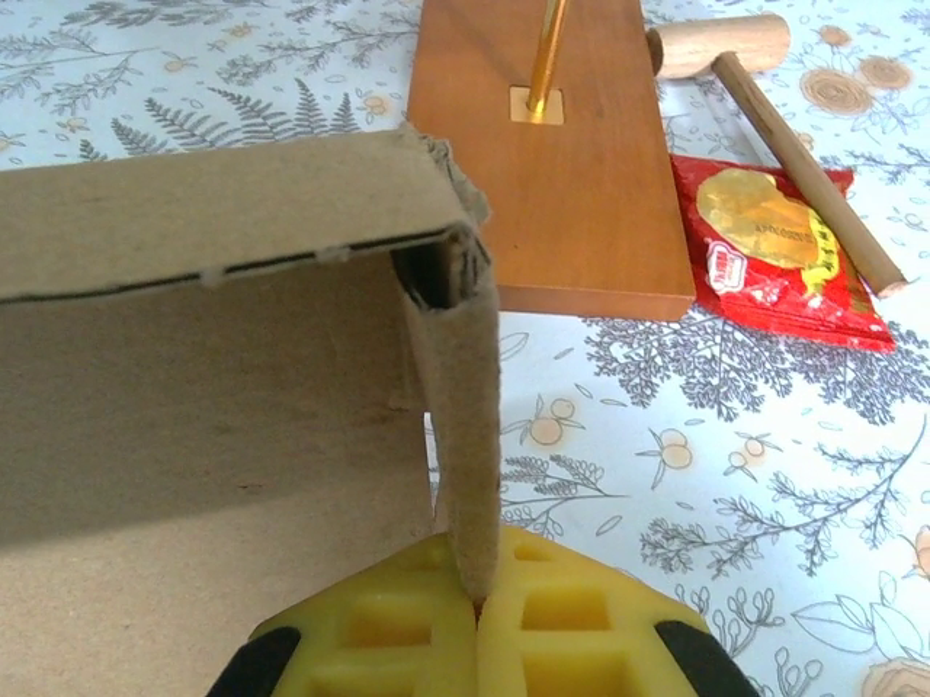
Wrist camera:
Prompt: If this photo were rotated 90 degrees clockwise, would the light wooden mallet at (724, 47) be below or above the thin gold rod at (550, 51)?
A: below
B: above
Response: A

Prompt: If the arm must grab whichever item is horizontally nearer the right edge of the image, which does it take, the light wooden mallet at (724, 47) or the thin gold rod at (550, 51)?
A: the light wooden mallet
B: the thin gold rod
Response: A

